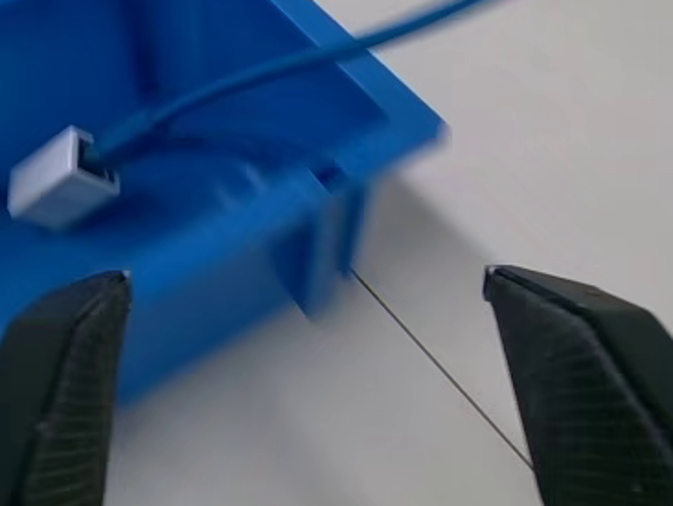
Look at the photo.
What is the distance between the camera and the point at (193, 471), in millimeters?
215 millimeters.
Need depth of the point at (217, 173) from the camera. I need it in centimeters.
26.4 centimeters.
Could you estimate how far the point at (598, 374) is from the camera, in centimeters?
7.6 centimeters.
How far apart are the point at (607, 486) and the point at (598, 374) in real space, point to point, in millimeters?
11 millimeters.
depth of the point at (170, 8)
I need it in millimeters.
241 millimeters.
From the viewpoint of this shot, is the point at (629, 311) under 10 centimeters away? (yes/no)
Yes.
